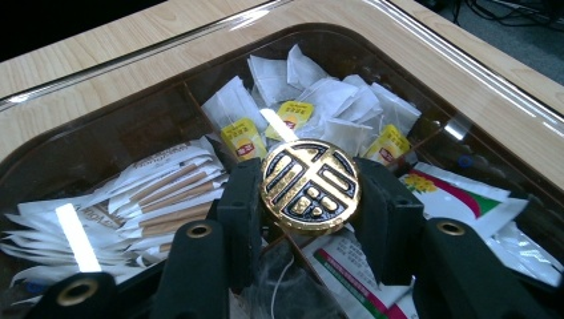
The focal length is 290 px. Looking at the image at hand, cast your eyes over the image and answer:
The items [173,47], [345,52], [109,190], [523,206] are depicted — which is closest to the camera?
[523,206]

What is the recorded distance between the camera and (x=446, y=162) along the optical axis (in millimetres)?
193

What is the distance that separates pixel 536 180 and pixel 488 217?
3.5cm

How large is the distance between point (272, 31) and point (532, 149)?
0.878 feet

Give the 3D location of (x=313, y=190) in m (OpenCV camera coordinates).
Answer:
(0.010, 0.010, 0.094)

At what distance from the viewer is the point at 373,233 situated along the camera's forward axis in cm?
8.0

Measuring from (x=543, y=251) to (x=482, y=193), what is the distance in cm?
3.9

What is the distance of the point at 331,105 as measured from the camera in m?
0.190

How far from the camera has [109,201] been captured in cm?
17.3

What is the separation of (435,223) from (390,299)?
3.33 inches

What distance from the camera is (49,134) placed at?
17.0 cm

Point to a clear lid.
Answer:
(466, 73)

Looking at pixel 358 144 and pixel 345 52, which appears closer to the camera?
pixel 358 144

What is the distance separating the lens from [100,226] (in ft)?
0.527

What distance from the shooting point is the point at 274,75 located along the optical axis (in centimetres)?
21.5

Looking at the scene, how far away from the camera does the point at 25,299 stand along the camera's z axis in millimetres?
135

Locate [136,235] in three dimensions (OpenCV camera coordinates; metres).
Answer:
(-0.078, 0.041, 0.154)

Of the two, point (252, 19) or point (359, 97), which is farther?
point (252, 19)
